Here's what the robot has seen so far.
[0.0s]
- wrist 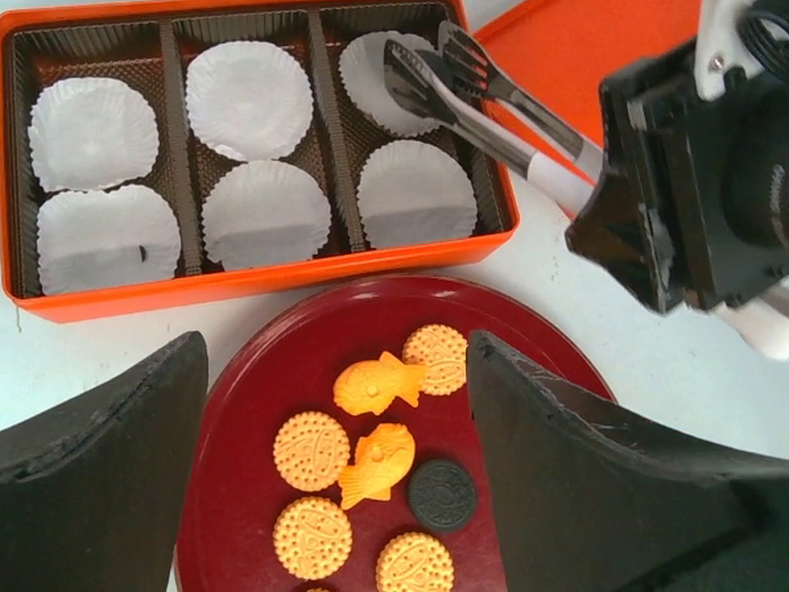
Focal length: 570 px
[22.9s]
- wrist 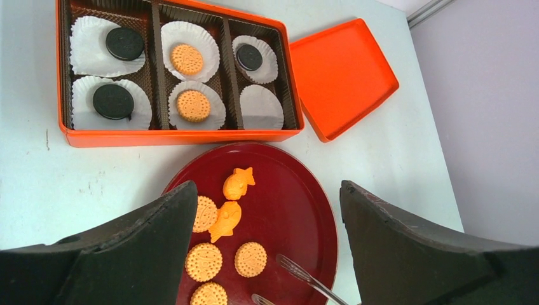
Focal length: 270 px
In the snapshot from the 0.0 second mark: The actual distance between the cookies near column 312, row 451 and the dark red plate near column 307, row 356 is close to 2.5 inches.
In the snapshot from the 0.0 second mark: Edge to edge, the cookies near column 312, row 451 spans 1.8 inches.
